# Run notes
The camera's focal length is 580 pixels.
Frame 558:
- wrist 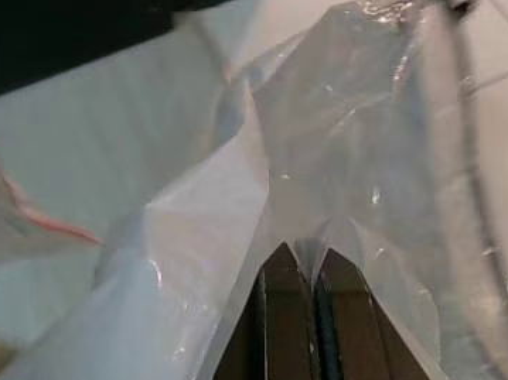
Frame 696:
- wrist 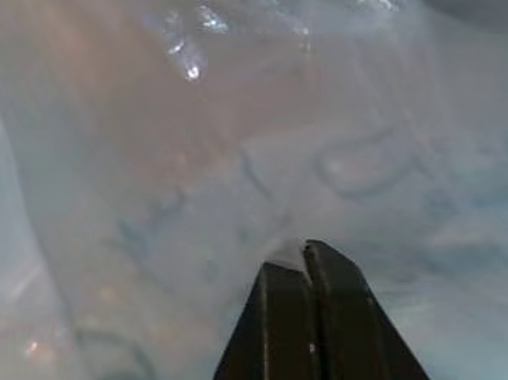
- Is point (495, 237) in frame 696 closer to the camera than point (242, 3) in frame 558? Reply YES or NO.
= YES
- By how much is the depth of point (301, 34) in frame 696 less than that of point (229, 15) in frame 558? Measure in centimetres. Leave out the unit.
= 79.4
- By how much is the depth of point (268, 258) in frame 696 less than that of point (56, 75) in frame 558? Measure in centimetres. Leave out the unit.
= 76.6
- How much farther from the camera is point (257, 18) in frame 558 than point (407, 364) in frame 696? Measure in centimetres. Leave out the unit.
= 84.6
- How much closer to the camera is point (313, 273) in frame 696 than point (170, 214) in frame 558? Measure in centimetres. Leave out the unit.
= 3.4
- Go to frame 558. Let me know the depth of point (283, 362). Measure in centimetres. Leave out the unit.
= 7.5
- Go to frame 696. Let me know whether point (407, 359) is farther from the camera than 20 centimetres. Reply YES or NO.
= NO
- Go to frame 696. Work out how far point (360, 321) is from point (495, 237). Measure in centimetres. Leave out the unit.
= 6.7
